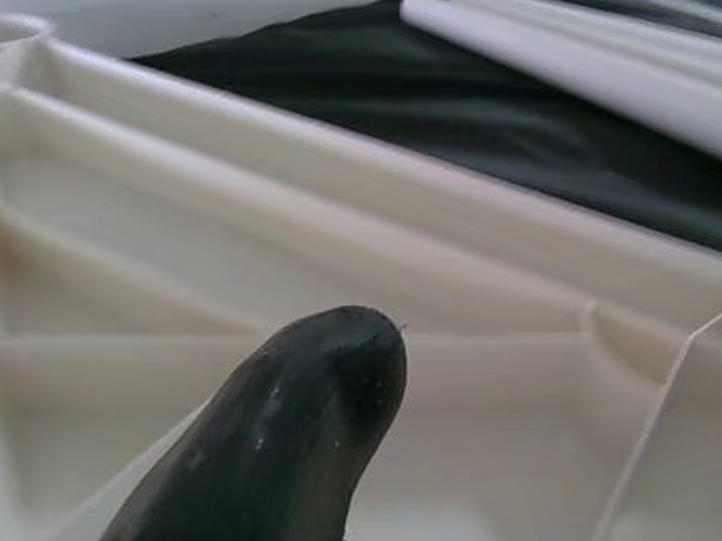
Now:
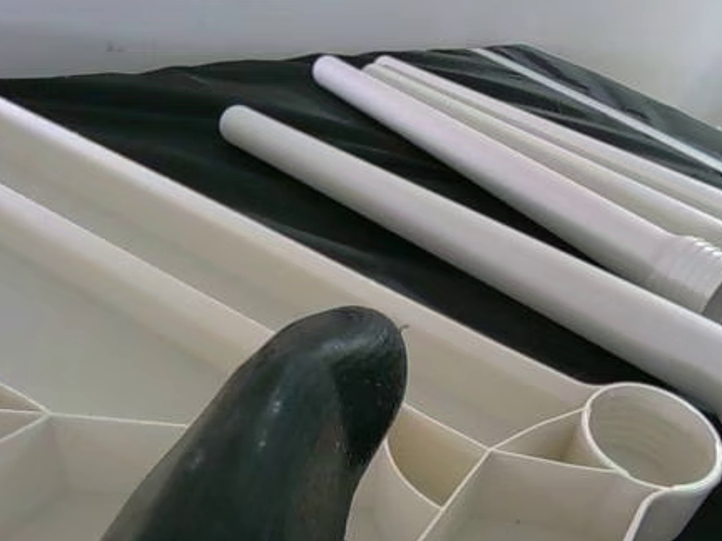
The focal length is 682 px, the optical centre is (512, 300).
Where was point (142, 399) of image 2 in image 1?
hidden
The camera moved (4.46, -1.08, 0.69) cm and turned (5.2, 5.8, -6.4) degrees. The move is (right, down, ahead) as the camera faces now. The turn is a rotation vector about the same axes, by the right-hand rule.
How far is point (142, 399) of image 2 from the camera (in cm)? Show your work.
In image 1: hidden, so can't triangulate
Depth by eye: about 26.2 cm
